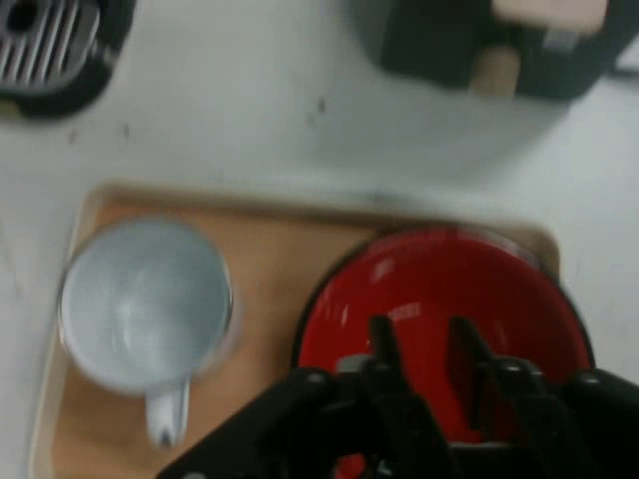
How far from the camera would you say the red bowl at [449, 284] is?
359 mm
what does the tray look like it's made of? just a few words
wood, or something wood-like
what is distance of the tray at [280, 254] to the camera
392 mm
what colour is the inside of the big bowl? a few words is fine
bright red
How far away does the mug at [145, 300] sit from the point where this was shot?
342 mm
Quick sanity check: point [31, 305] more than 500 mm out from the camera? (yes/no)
No
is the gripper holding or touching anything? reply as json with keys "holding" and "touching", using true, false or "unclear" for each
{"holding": "unclear", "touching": "unclear"}
